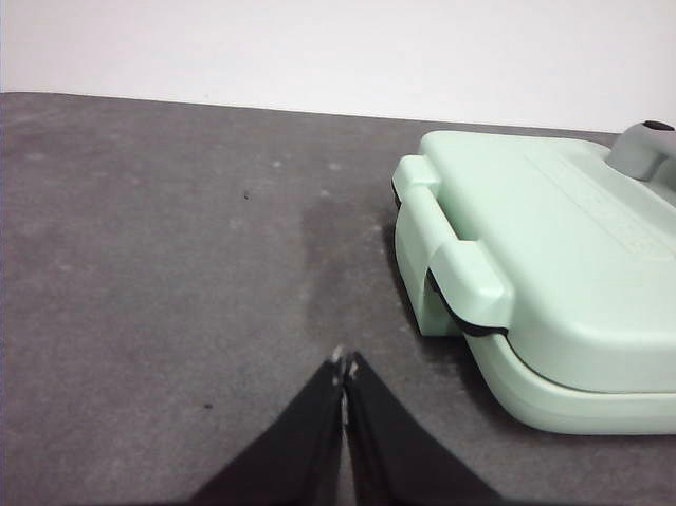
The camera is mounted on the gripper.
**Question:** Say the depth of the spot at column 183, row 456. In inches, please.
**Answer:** ~8.8 inches

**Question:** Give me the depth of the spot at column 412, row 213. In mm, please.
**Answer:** ~315 millimetres

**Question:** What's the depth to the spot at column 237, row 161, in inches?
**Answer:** ~20.4 inches

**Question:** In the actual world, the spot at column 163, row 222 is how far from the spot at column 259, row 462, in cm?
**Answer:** ~35.0 centimetres

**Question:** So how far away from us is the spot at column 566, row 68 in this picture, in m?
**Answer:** ~0.705 metres

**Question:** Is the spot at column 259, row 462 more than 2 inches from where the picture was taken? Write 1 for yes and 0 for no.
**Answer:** 1

